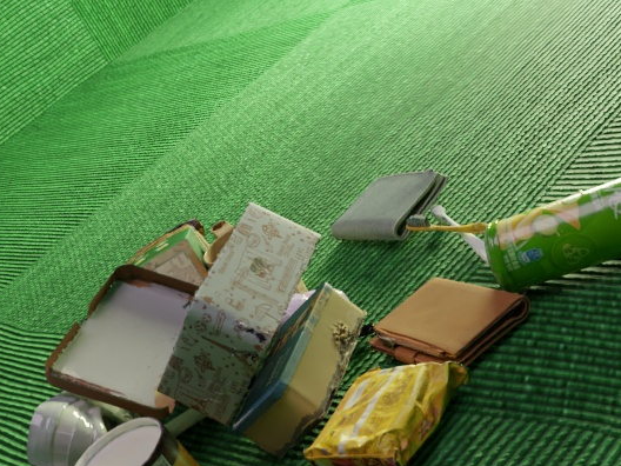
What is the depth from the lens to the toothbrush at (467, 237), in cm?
113.5
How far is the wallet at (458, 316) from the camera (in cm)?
100.2
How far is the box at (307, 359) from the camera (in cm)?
100.6
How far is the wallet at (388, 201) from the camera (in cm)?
125.8
